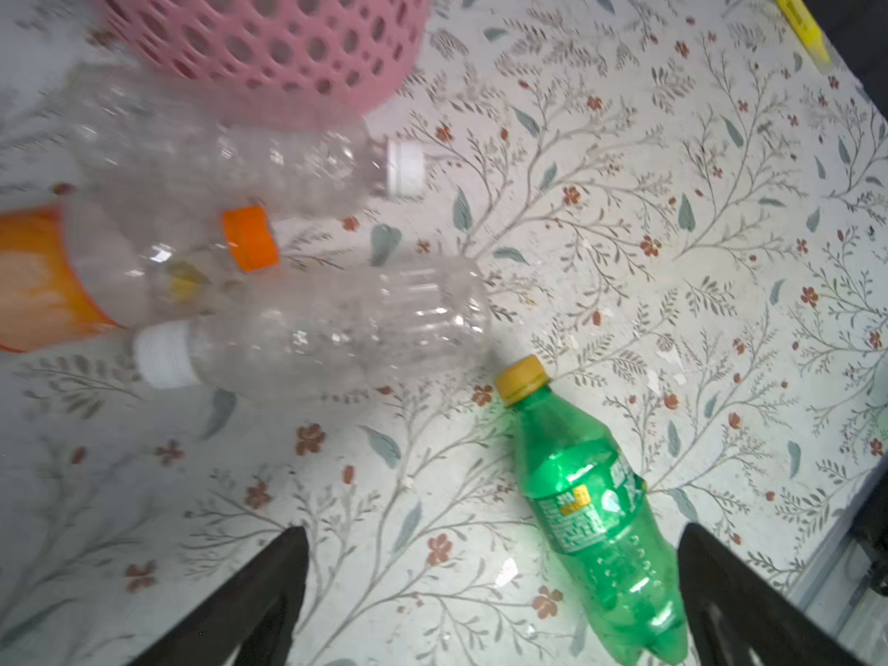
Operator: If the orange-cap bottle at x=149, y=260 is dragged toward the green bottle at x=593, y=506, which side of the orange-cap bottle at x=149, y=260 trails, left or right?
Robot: left
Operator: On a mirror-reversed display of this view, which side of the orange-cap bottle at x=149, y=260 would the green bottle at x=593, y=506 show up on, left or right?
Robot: left
